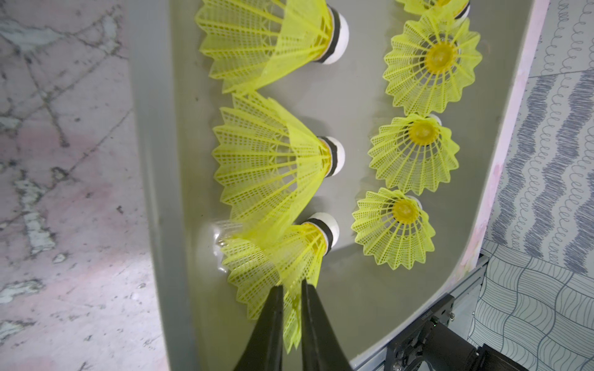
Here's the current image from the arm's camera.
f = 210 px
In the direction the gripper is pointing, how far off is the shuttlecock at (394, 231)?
It's 9.6 cm.

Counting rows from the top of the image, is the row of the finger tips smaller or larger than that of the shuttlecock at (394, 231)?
The row number is larger for the finger tips.

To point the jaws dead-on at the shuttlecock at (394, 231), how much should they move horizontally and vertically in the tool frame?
You'd move 9.9 cm right and 4.3 cm down.

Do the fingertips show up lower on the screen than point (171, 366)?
No.

